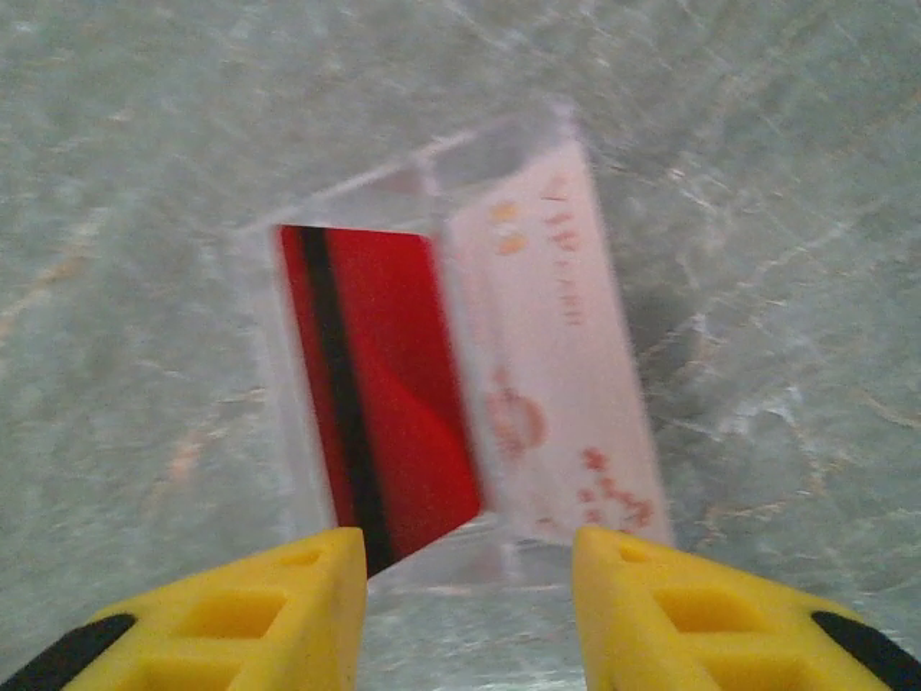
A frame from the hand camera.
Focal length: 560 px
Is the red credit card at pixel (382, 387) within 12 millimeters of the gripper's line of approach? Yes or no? no
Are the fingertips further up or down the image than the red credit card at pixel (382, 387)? down
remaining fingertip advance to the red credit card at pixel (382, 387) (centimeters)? 5.8
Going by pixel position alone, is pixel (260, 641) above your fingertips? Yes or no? no
